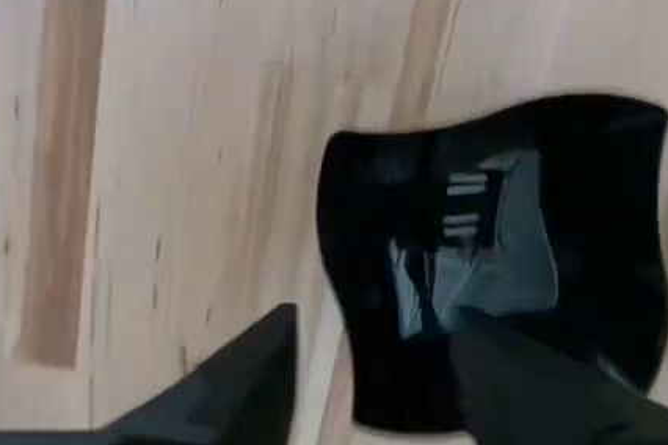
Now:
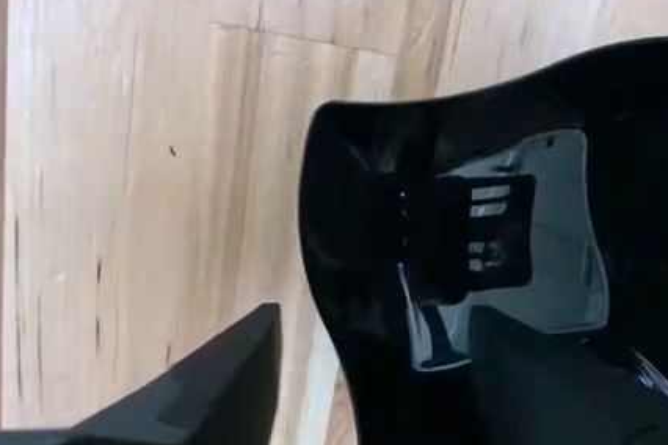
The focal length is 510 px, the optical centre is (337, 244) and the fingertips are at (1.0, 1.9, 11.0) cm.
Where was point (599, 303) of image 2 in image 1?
[550, 290]
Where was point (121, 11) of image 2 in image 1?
[188, 53]
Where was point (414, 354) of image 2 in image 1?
[403, 328]
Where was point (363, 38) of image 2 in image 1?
[369, 76]
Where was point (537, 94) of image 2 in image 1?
[503, 125]
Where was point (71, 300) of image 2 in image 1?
[135, 267]
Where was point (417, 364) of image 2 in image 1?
[406, 336]
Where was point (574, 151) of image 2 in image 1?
[530, 166]
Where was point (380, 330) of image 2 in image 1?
[377, 307]
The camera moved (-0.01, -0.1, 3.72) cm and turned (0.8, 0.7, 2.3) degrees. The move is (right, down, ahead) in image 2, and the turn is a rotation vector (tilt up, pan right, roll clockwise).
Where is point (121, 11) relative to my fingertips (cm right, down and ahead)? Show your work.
In image 1: (188, 53)
Lens distortion: small
Corrected for the turn = (188, 53) rotated by (-0.8, -0.7, -2.3) degrees = (175, 67)
Shift in y = 67 - 11 = 56 px
Pixels from centre = 67 - 244 = -177 px
Depth = (focal length * move down - pixels from centre * move ahead) / shift = (510 * (-0.1) - (-177) * 3.72) / 56 = (-51 - (-658.44)) / 56 = 607.44 / 56 = 10.8 cm
Right of the camera = (x - centre x) * depth / focal length = (121 - 337) * 10.8 / 510 = -4.6 cm
Down from the camera = (y - centre y) * depth / focal length = (11 - 244) * 10.8 / 510 = -4.9 cm
Offset = (right, down, depth) - fingertips = (-4.6, -4.9, 10.8) - (1.0, 1.9, 11.0) = (-5.6, -6.8, -0.2) cm
If I closed now, would that point be between the fingertips? no
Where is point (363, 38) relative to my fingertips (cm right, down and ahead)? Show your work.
In image 1: (369, 76)
Lens distortion: small
Corrected for the turn = (369, 76) rotated by (-0.8, -0.7, -2.3) degrees = (356, 83)
Shift in y = 83 - 38 = 45 px
Pixels from centre = 83 - 244 = -161 px
Depth = (focal length * move down - pixels from centre * move ahead) / shift = (510 * (-0.1) - (-161) * 3.72) / 45 = (-51 - (-598.92)) / 45 = 547.92 / 45 = 12.2 cm
Right of the camera = (x - centre x) * depth / focal length = (363 - 337) * 12.2 / 510 = 0.6 cm
Down from the camera = (y - centre y) * depth / focal length = (38 - 244) * 12.2 / 510 = -4.9 cm
Offset = (right, down, depth) - fingertips = (0.6, -4.9, 12.2) - (1.0, 1.9, 11.0) = (-0.4, -6.8, 1.2) cm
If I closed now, would that point be between the fingertips? no
